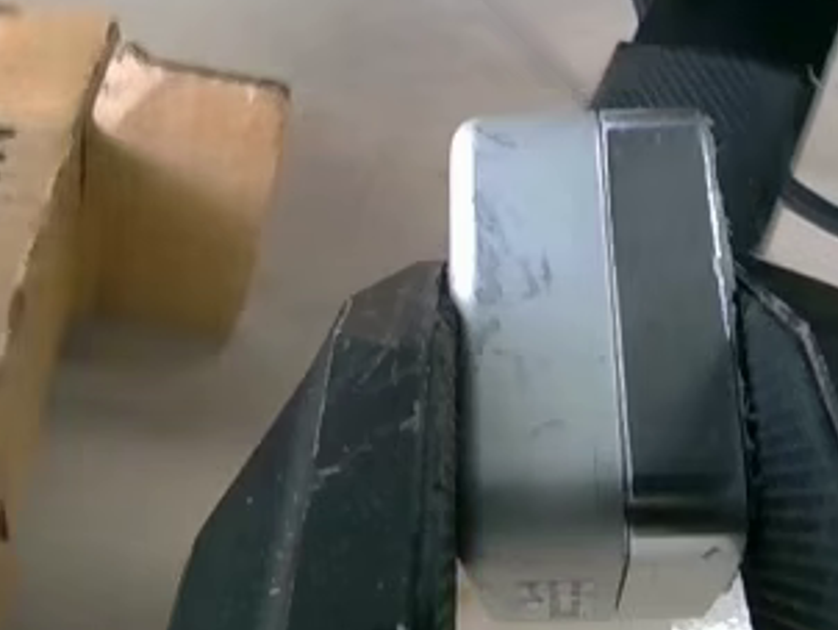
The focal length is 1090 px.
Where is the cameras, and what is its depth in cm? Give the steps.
Location: (589, 364)
Opposite edges: (584, 116), (606, 621)
Apparent span = √((606 - 584)² + (621 - 116)²) = 505 px
Physical span ≈ 4.1 cm
Depth = focal length × physical span / apparent span = 1090 × 4.1 / 505 = 8.8 cm
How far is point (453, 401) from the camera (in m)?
0.079
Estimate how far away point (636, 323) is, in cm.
8.3
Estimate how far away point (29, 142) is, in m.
0.136
